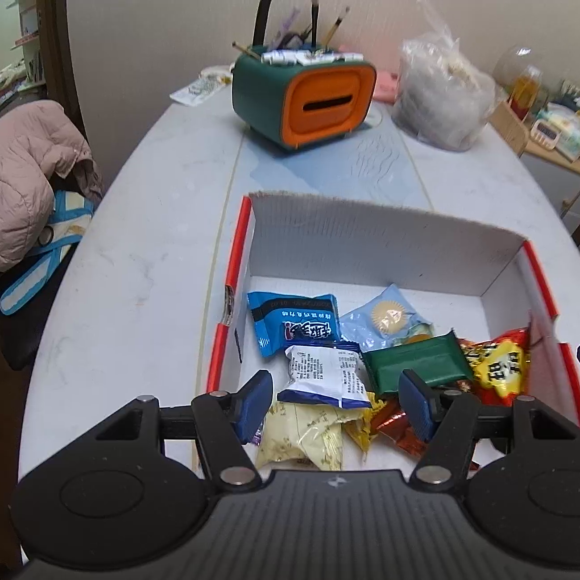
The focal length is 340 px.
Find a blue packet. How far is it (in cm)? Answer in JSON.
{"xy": [291, 321], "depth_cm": 27.7}
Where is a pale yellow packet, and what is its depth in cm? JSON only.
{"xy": [304, 440], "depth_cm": 20.9}
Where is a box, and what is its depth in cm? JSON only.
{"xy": [384, 237], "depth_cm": 30.4}
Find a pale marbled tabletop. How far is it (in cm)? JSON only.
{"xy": [130, 286], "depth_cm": 30.6}
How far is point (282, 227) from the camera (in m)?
0.29
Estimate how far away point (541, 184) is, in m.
0.73
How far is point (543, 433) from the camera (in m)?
0.08
